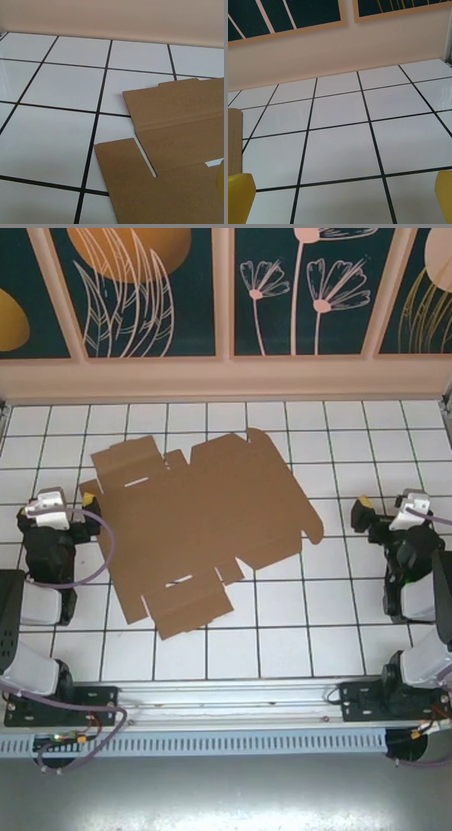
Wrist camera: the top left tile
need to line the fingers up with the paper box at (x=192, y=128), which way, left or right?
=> Right.
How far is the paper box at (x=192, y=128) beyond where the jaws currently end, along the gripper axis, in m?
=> 0.155 m.
